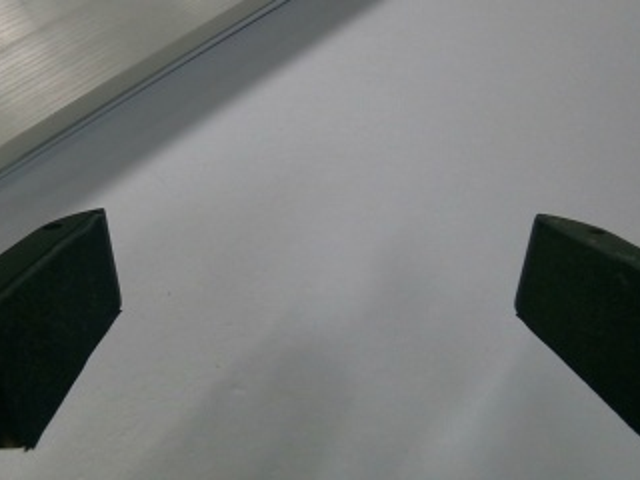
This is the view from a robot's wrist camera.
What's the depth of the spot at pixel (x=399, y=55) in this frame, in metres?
Depth: 0.23 metres.
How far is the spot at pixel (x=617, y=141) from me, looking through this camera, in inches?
It's about 8 inches away.
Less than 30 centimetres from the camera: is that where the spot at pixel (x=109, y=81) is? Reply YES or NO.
YES
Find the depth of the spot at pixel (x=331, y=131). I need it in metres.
It's about 0.20 metres away.
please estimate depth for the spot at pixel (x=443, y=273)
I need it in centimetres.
16 centimetres or so.
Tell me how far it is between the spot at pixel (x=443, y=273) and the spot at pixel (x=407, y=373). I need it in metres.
0.04 metres or so.
